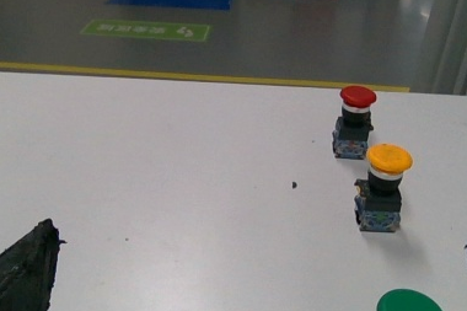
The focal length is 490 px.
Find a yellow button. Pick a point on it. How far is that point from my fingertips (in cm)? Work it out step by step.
Where the fingertips would meet: pixel (253, 237), depth ~ 10.0 cm
Yellow button: pixel (390, 159), depth ~ 40.1 cm
Forward = object depth - fingertip depth = 40.1 - 10.0 = 30.1 cm
Right of the fingertips ~ 13.6 cm
Down from the fingertips ~ 0.3 cm
Distance = sqrt(forward**2 + right**2 + down**2) = sqrt(30.1**2 + 13.6**2 + 0.3**2) = 33.0 cm
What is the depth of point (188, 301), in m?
0.368
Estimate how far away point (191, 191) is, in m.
0.483
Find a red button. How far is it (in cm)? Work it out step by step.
Pixel: (357, 96)
Edge pixels: (342, 97), (376, 97)
Span in pixels = 376 - 342 = 34 px
True span ~ 3.5 cm
Distance = focal length * true span / span in pixels = 490 * 3.5 / 34 = 50.4 cm
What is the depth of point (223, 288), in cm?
38.0
